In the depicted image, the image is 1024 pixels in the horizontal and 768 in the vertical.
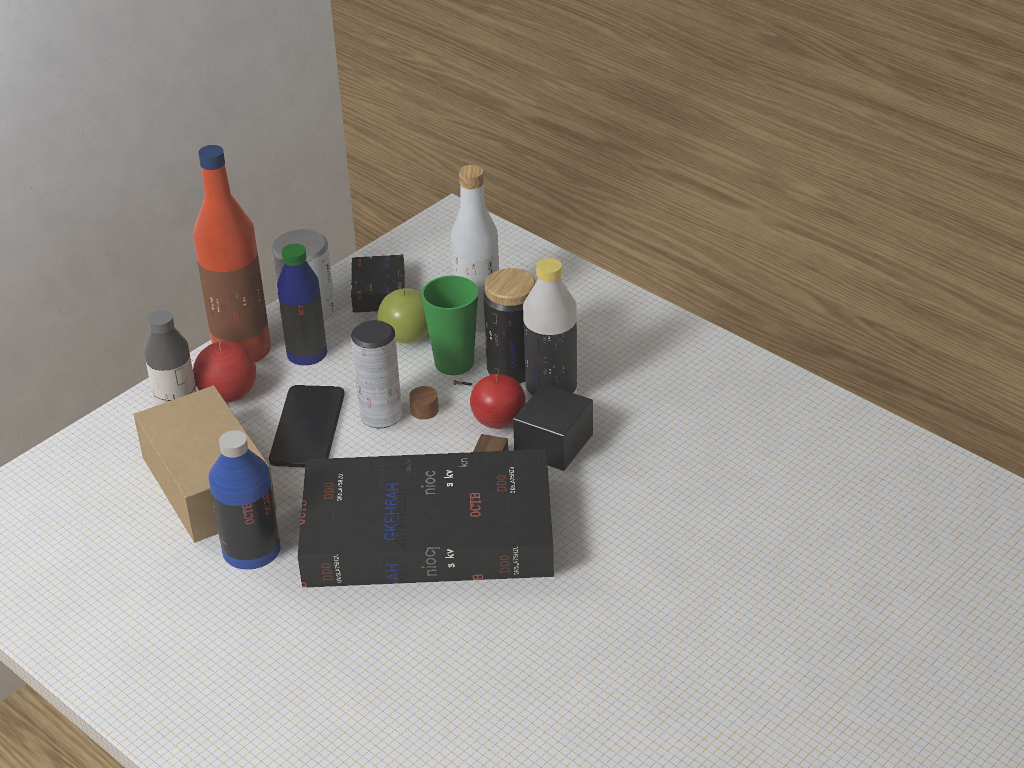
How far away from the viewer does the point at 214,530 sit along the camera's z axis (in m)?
2.068

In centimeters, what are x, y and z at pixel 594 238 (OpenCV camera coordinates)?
(16.6, -29.4, 361.2)

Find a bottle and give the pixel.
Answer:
(167,359)

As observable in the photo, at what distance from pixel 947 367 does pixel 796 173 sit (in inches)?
27.03

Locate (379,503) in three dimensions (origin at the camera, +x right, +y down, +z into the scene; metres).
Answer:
(-0.151, 0.136, 2.033)

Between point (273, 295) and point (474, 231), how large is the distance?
62.0cm

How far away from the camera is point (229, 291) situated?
2.239 m

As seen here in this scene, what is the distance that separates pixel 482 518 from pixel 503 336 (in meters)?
0.295

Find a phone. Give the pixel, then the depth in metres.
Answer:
(306, 425), 2.207 metres

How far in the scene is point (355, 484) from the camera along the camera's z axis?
205.9cm

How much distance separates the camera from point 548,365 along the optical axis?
7.165 ft

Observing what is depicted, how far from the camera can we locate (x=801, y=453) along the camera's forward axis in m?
2.152

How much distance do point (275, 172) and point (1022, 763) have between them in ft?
4.656

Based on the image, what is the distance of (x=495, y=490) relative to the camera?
2.044 m

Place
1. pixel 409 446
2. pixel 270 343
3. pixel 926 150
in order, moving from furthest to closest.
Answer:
1. pixel 926 150
2. pixel 270 343
3. pixel 409 446

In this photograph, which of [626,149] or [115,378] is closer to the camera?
[115,378]

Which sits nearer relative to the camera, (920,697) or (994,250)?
(920,697)

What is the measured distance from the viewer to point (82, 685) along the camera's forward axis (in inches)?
74.87

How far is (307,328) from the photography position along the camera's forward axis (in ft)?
7.463
